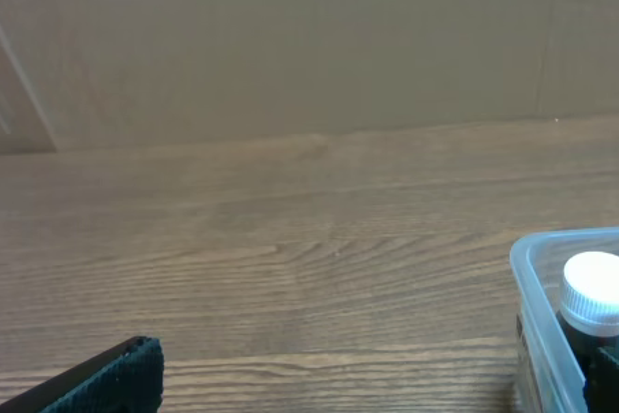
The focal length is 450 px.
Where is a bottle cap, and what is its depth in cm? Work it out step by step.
Position in the image: (603, 291)
Edges: (596, 335), (606, 252)
Apparent span = √((606 − 596)² + (335 − 252)²) = 84 px
Physical span ≈ 3.4 cm
Distance from the camera = focal length × physical span / apparent span = 450 × 3.4 / 84 = 18.2 cm
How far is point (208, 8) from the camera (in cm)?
51.8
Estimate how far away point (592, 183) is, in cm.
45.2
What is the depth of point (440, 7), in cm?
52.7
